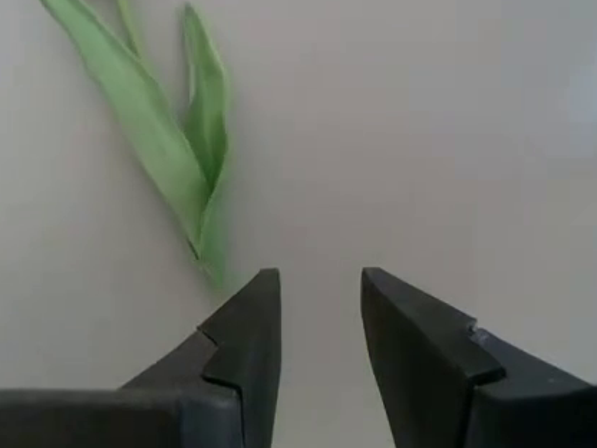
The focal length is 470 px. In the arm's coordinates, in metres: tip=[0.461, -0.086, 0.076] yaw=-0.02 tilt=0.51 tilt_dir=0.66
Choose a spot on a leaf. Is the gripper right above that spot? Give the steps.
Leaf: at (129, 86)
Where the gripper would land: (226, 256)
Error right in the image ≈ -0.035 m
Error up in the image ≈ 0.059 m
Image right, in the arm's axes = (cos(yaw), sin(yaw)) = (cos(-0.02), sin(-0.02)) = (1.000, -0.020)
Image up, in the arm's axes = (-sin(yaw), cos(yaw)) = (0.020, 1.000)
Move = error right × image right + error up × image up = -0.035 × (1.000, -0.020) + 0.059 × (0.020, 1.000) = (-0.034, 0.060) m
New position = tip + move = (0.461, -0.086) + (-0.034, 0.060) = (0.427, -0.026) m
Length of the move = √((-0.034)² + 0.060²) = 0.069 m
Lined up (within 0.02 m)? 0.069 ≥ 0.02, so no
